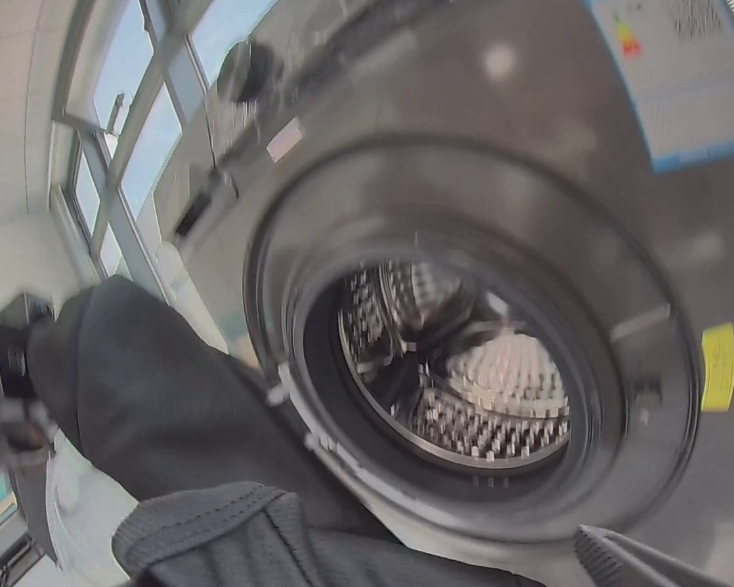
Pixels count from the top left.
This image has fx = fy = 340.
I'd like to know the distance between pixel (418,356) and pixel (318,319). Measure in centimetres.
34.7 centimetres
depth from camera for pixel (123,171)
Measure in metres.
Somewhere near 2.225 metres.
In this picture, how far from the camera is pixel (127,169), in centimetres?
219.0 centimetres from the camera.
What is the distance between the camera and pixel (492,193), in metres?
0.196 metres from the camera.
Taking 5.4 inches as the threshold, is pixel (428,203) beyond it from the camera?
yes
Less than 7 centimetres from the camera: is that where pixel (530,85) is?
no
